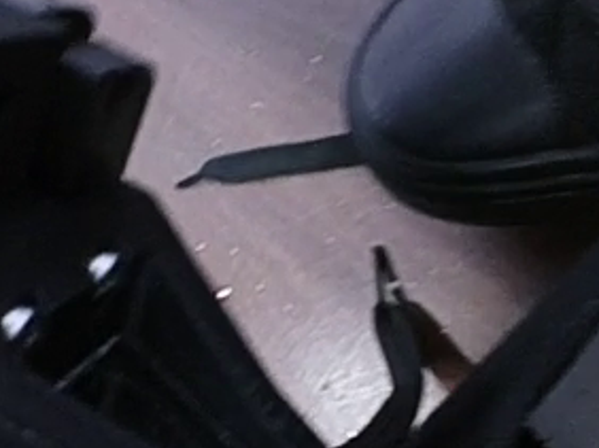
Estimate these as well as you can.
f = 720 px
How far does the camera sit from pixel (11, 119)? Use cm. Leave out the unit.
10.2
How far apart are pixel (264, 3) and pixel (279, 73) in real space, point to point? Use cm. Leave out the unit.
3.7
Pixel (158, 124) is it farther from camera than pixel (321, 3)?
Yep
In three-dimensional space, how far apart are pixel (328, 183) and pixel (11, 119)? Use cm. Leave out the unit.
14.0
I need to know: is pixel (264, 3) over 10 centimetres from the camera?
Yep
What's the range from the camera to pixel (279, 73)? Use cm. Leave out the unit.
26.1
